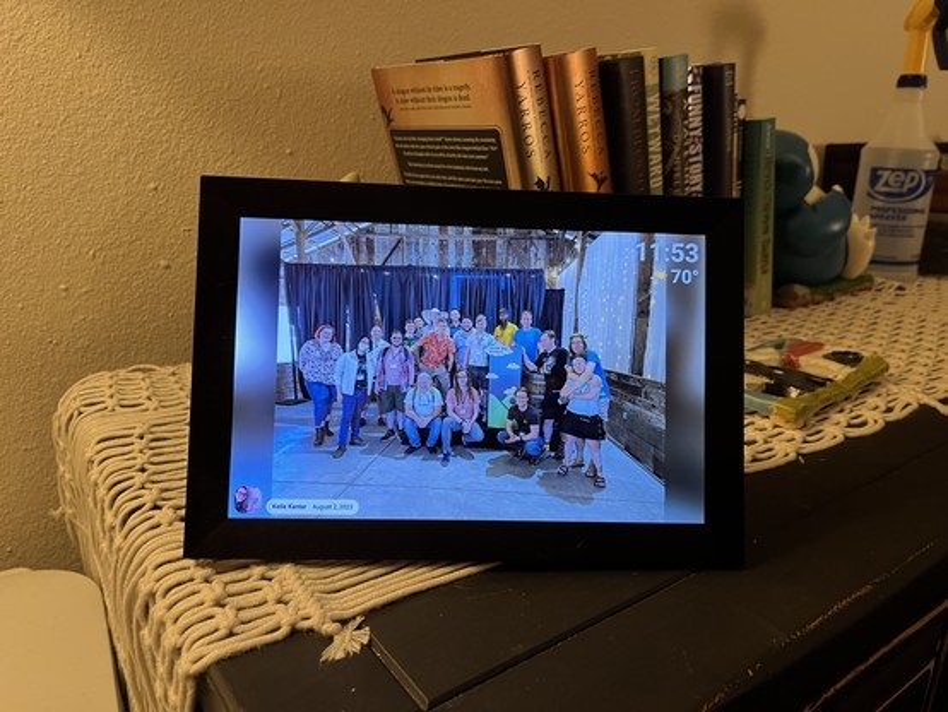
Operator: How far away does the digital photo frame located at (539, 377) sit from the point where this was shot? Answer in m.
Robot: 0.670
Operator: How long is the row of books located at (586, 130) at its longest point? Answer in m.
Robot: 0.283
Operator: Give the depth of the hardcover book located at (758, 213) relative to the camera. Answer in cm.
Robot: 106.6
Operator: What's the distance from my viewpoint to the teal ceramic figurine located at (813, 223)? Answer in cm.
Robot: 113.9
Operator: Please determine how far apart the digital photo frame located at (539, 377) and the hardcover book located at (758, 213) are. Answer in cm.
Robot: 46.9
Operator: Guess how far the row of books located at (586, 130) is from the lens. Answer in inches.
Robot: 33.3
